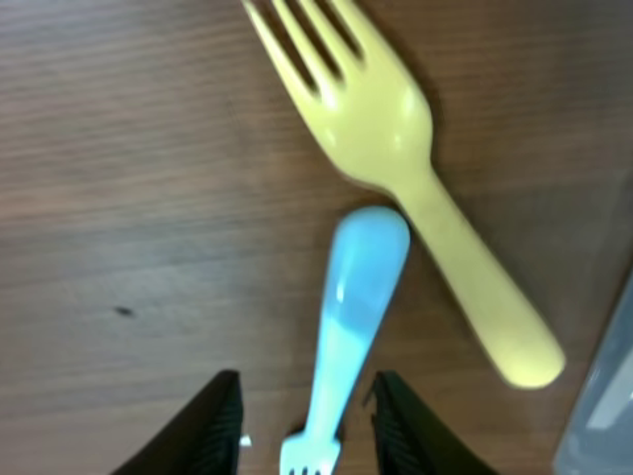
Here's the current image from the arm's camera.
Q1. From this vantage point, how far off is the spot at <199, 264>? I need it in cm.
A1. 13.8 cm

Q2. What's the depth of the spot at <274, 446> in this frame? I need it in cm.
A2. 19.2 cm

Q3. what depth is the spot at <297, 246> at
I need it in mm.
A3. 135 mm

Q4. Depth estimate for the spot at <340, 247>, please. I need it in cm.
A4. 12.9 cm

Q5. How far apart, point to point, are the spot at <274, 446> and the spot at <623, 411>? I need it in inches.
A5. 5.9 in

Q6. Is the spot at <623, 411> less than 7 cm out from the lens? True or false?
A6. False

